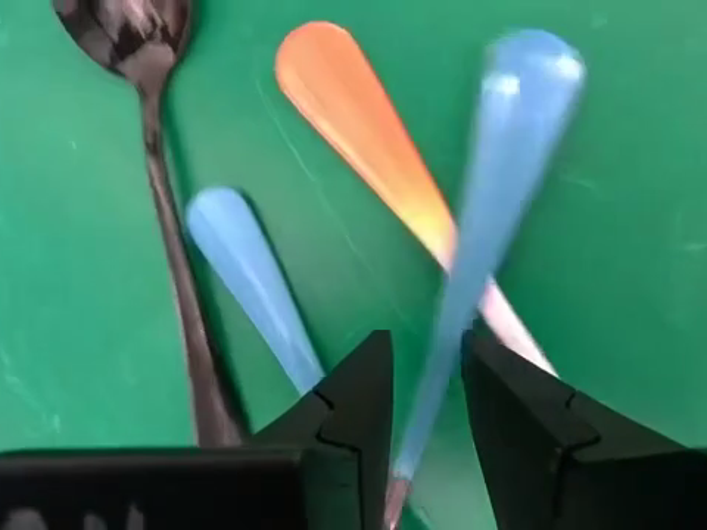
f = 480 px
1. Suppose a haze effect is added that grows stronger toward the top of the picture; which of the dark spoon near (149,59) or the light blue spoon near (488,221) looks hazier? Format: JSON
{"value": "the dark spoon"}
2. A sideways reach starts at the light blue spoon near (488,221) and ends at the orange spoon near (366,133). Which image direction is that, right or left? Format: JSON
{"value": "left"}
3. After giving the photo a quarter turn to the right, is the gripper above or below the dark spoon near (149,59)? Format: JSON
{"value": "below"}
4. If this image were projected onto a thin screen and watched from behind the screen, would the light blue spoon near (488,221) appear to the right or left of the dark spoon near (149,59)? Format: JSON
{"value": "left"}
